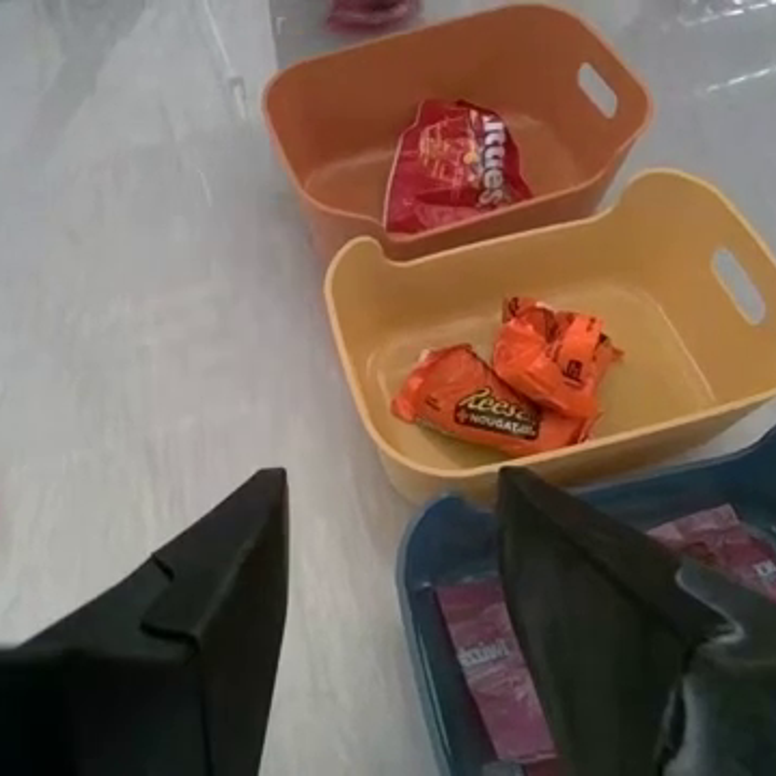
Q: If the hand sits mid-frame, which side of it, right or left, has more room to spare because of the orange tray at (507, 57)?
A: Left
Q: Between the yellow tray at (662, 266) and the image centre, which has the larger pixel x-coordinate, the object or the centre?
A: The object
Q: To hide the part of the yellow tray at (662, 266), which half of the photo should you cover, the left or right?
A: Right
